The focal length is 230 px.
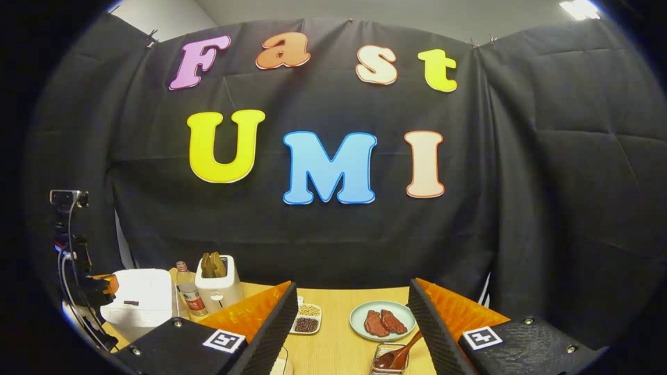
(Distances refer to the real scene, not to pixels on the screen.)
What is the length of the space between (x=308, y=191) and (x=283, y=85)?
486mm

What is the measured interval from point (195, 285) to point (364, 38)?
49.23 inches

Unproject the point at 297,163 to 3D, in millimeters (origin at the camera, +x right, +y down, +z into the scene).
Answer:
(-134, -99, 807)

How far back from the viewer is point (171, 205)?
75.9cm

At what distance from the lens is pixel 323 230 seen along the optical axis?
831 millimetres

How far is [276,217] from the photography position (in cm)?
81.4

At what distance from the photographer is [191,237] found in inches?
30.67

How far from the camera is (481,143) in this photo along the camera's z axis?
0.835 metres

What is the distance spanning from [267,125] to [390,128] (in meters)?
0.472

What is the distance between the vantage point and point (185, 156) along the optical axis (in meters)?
0.758

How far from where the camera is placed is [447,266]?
0.846 meters

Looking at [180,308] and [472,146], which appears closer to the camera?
[180,308]

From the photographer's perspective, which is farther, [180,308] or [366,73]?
[366,73]

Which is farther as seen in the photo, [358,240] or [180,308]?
[358,240]

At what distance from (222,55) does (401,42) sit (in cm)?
84.2

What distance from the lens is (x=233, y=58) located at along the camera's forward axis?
759 mm

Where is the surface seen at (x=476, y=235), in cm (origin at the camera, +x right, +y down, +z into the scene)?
(60.7, 23.4, 79.8)
